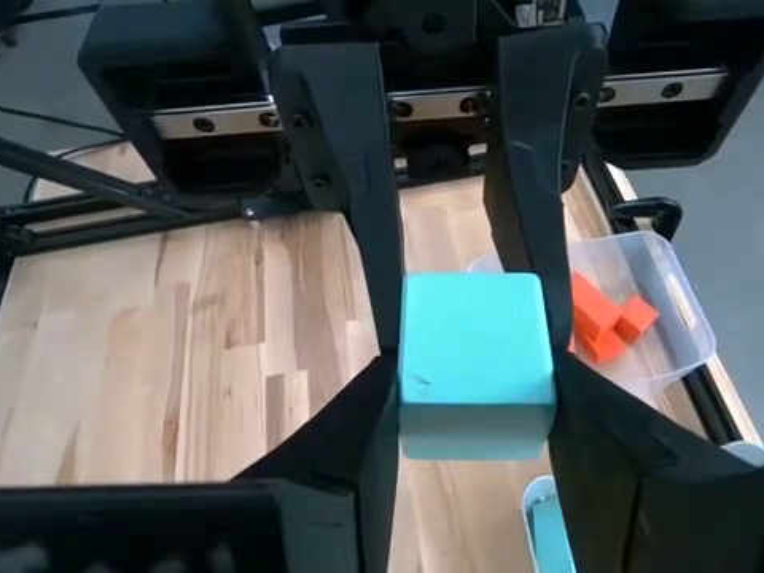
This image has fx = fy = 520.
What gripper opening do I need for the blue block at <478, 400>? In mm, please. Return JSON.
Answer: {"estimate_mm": 29}
